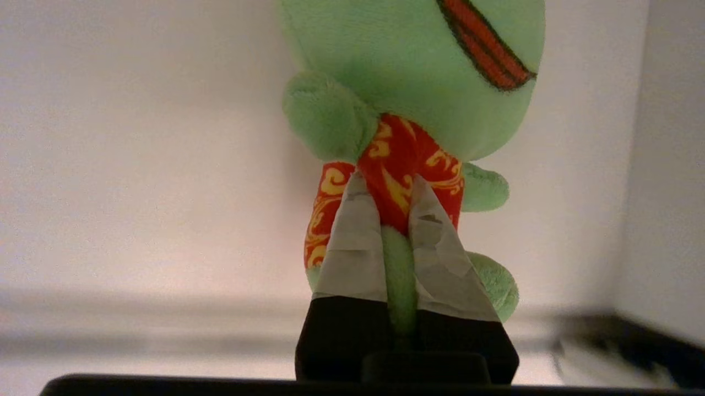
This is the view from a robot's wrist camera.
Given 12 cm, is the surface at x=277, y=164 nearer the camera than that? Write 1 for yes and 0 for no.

0

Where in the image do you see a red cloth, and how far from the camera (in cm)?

x=397, y=159, 12.8 cm

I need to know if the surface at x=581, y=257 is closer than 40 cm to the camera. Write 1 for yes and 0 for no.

1

